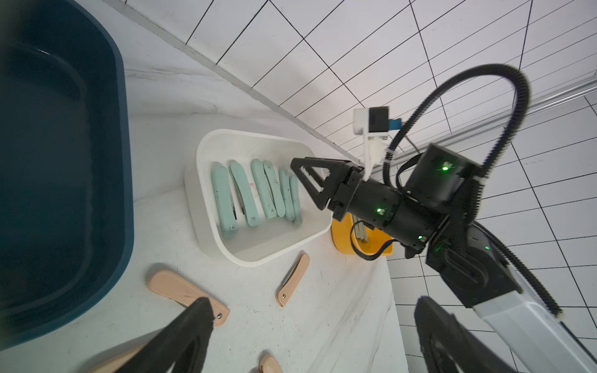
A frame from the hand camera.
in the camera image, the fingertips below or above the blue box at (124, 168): below
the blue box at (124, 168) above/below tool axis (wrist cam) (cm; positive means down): -2.4
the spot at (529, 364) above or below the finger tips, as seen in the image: below
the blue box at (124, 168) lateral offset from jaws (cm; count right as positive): -15.1
